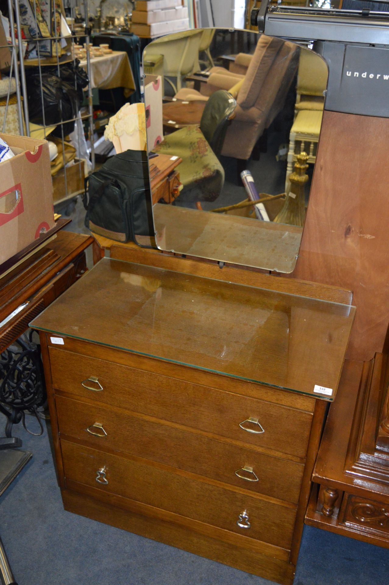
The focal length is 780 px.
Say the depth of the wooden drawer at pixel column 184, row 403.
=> Roughly 206 cm
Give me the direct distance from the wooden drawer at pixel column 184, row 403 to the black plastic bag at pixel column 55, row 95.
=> Roughly 245 cm
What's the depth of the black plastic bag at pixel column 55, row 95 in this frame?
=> Roughly 401 cm
